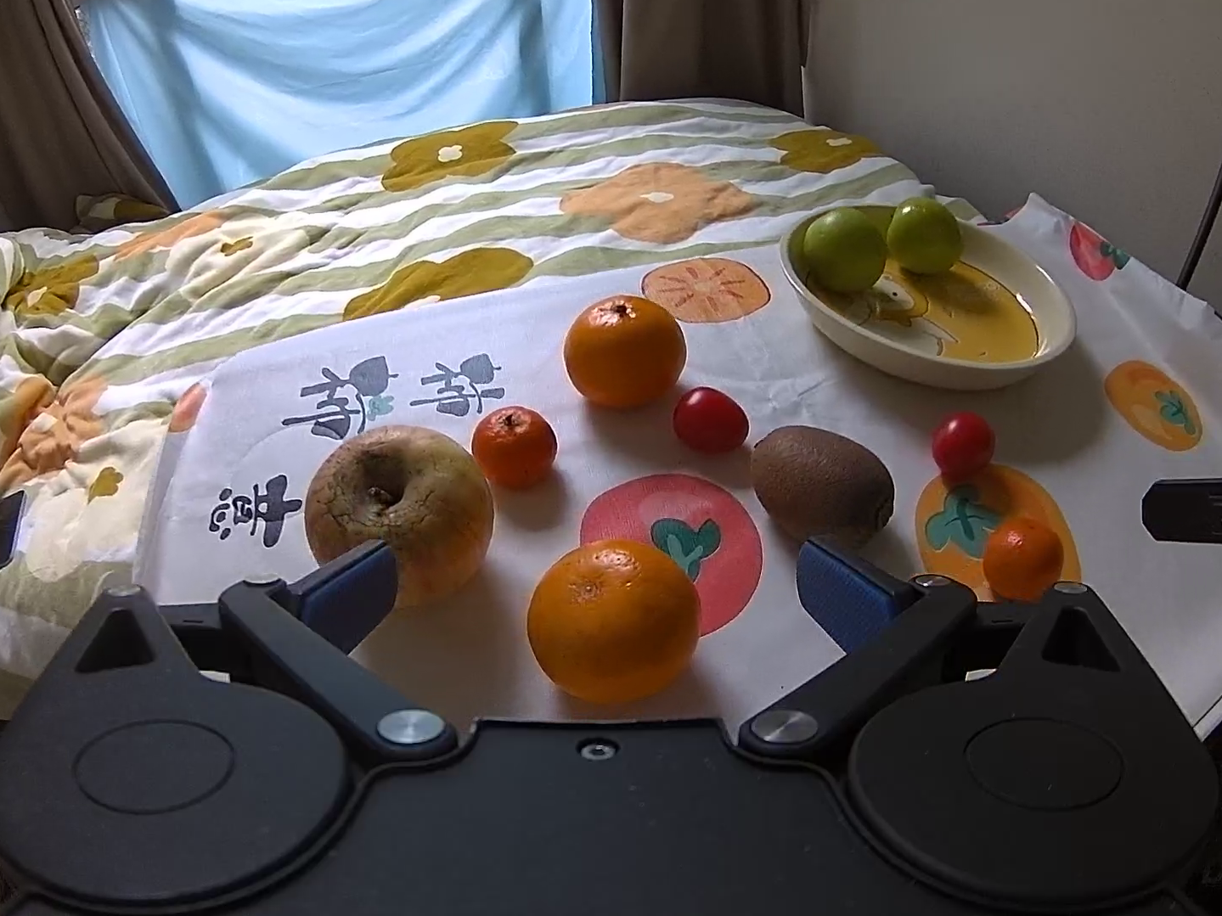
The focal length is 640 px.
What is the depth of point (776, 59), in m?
1.418
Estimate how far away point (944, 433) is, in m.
0.268
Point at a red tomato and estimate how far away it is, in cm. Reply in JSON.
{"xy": [710, 423], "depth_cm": 28.7}
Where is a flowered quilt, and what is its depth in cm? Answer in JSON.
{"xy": [68, 346], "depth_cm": 75.3}
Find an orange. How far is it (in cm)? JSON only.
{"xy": [616, 607], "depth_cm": 19.1}
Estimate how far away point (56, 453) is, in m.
0.611
